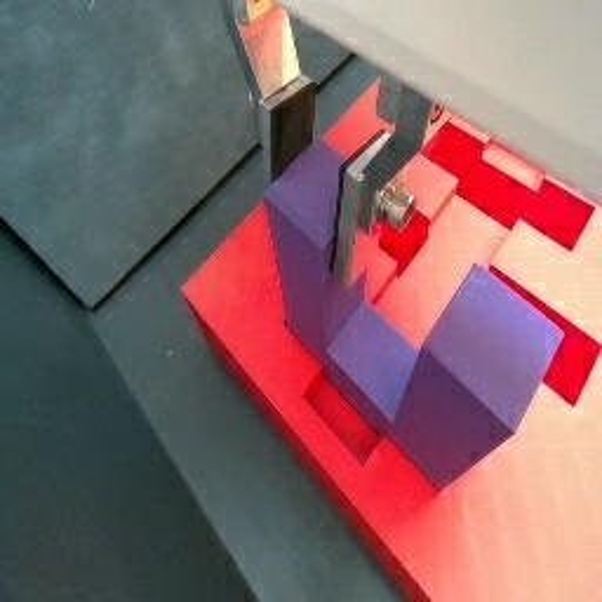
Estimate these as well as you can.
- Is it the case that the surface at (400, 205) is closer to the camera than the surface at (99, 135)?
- Yes.
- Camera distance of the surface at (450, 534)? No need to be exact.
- 0.16 m.
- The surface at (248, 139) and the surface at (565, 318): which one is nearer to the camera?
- The surface at (565, 318).
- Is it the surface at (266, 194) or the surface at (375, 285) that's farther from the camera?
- The surface at (375, 285).
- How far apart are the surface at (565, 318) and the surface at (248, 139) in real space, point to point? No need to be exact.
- 0.27 m.
